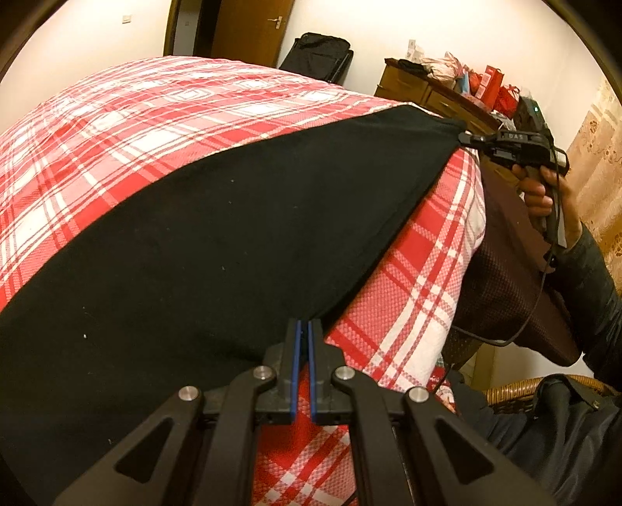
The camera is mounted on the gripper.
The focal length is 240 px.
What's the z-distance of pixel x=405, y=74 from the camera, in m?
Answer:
Around 1.007 m
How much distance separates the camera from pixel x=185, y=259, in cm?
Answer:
Around 12.3 cm
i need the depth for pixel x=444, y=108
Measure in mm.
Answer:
Around 1031 mm
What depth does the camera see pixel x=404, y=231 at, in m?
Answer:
Around 0.186 m
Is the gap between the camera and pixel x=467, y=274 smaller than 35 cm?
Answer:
Yes
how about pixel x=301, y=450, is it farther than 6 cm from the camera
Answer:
Yes
